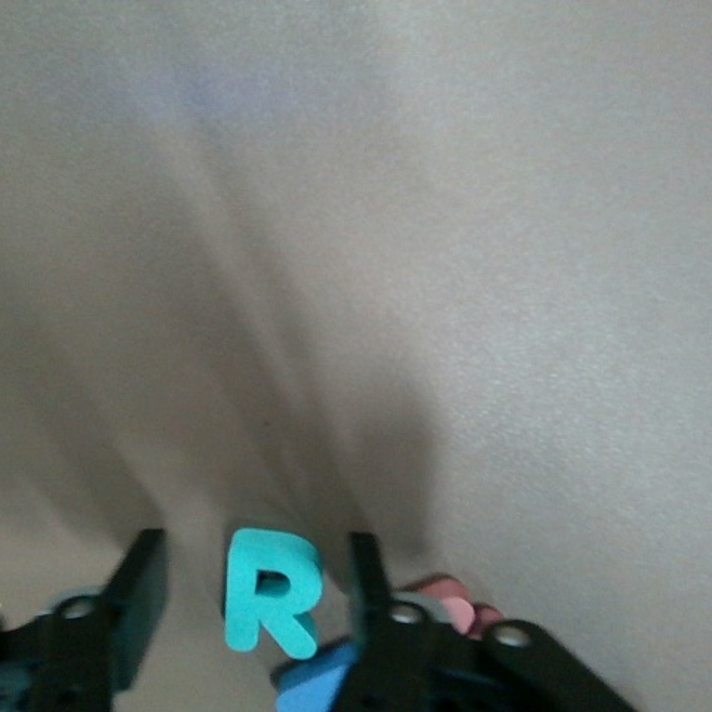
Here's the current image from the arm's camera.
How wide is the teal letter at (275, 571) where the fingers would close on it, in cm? Approximately 2.5 centimeters.
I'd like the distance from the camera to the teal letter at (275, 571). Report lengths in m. The teal letter at (275, 571) sits about 0.157 meters away.
